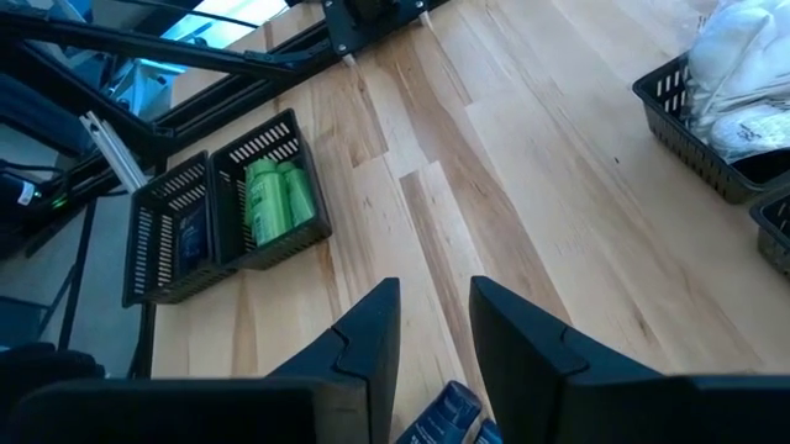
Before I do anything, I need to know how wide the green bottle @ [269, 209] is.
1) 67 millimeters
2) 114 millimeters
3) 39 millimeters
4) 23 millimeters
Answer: 3
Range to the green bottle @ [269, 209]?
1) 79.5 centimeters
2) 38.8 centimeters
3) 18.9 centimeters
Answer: 2
